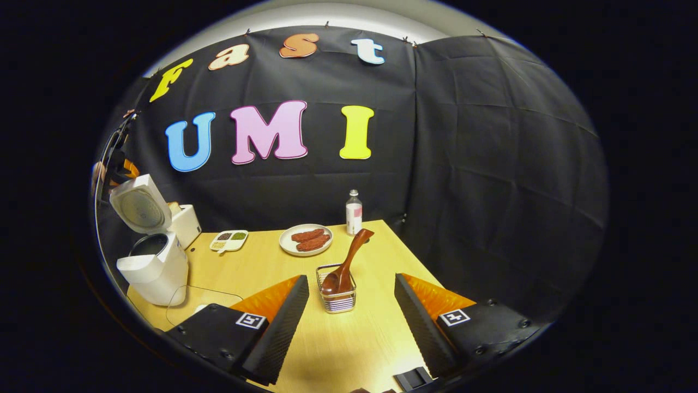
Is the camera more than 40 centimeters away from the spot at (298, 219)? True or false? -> True.
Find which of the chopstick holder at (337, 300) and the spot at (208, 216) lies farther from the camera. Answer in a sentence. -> When the chopstick holder at (337, 300) and the spot at (208, 216) are compared by camera distance, the farther is the spot at (208, 216).
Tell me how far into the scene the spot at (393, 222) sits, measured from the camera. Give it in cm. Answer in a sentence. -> The depth of the spot at (393, 222) is 106.0 centimeters.
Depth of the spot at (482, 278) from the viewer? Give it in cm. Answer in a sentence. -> The camera sees the spot at (482, 278) at a depth of 57.7 centimeters.
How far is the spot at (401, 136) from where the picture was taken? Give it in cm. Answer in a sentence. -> The distance from the camera to the spot at (401, 136) is 87.8 centimeters.
